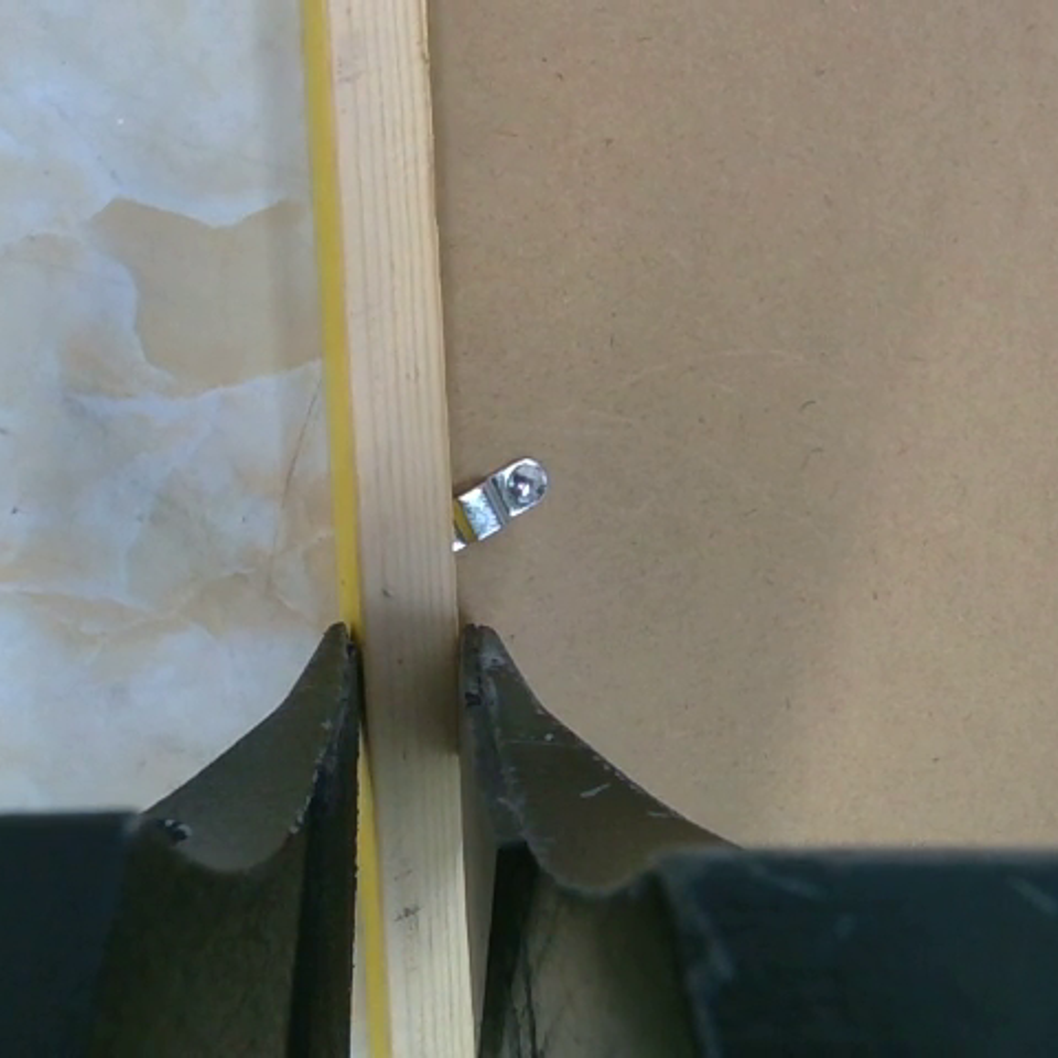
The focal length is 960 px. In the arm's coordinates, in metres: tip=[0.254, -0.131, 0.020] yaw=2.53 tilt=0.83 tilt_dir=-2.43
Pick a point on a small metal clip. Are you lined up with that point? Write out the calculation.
Small metal clip: pixel (514, 486)
Going straight down, the gripper lands at: (416, 652)
Gap right in the image ≈ 0.019 m
Gap up in the image ≈ 0.025 m
Image right, in the arm's axes = (cos(yaw), sin(yaw)) = (cos(2.53), sin(2.53)) = (-0.819, 0.574)
Image up, in the arm's axes = (-sin(yaw), cos(yaw)) = (-0.574, -0.819)
Move = gap right × image right + gap up × image up = 0.019 × (-0.819, 0.574) + 0.025 × (-0.574, -0.819) = (-0.030, -0.010) m
Goal = tip + move = (0.254, -0.131) + (-0.030, -0.010) = (0.224, -0.141) m
Length of the move = √((-0.030)² + (-0.010)²) = 0.032 m
Lined up (within 0.02 m)? 0.032 ≥ 0.02, so no
